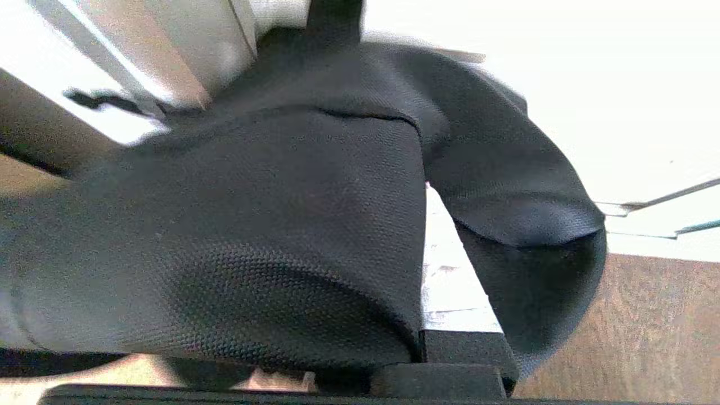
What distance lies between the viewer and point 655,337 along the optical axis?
819 mm

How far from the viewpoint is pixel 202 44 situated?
289 mm

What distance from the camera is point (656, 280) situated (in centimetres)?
85.4

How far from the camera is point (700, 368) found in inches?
31.71

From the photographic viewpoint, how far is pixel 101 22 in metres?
0.244

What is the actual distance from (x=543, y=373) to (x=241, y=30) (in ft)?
2.773

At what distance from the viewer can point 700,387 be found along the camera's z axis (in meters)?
0.795

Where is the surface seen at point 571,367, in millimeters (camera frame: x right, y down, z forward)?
(456, 351, 795)

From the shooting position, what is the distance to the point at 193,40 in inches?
11.11

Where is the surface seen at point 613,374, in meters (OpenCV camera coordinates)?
(0.548, 0.367, 0.795)

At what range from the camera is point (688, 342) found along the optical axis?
0.820m

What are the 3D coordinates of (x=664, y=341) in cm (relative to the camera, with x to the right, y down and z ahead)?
(67.6, 30.1, 81.8)

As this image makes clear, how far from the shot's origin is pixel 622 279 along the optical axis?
0.851 metres
